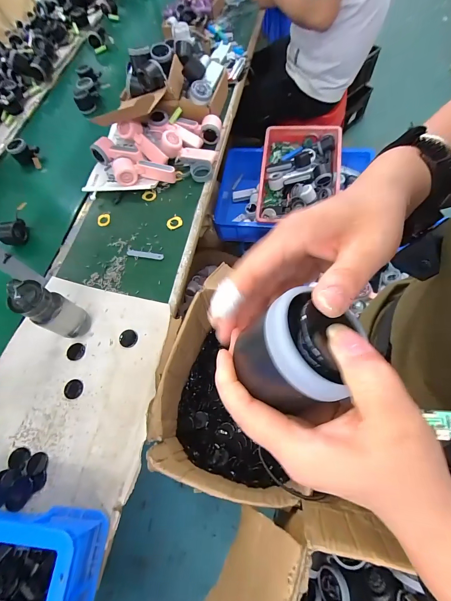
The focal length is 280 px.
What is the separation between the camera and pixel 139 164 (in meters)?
0.737

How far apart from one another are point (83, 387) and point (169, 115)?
2.566 ft

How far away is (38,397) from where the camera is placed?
1.831 feet

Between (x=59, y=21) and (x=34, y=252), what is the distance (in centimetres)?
107.4

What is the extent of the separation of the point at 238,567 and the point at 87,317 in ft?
1.791

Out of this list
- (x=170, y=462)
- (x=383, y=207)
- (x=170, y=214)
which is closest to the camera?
(x=383, y=207)

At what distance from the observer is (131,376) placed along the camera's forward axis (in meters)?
0.557

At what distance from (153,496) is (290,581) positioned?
2.837 ft

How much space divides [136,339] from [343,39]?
1241 mm

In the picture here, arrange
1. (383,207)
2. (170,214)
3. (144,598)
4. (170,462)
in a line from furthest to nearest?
(144,598)
(170,214)
(170,462)
(383,207)

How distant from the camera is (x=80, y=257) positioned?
0.686 m

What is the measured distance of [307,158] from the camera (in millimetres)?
1048

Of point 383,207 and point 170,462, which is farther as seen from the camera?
point 170,462

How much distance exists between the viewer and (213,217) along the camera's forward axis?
105.2 centimetres

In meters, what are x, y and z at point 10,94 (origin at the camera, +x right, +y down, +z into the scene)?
(-0.747, -0.718, 0.961)

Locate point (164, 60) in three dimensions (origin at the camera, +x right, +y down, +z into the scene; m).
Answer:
(-0.170, -0.666, 0.765)

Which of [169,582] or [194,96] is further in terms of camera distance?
[169,582]

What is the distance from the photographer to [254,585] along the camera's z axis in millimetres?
406

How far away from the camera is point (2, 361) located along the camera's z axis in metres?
0.575

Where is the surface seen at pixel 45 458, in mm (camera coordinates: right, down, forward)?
(-334, 293, 511)

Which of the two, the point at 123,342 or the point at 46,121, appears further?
the point at 46,121

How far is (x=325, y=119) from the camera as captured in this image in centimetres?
125.9

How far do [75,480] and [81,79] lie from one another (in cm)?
119.8
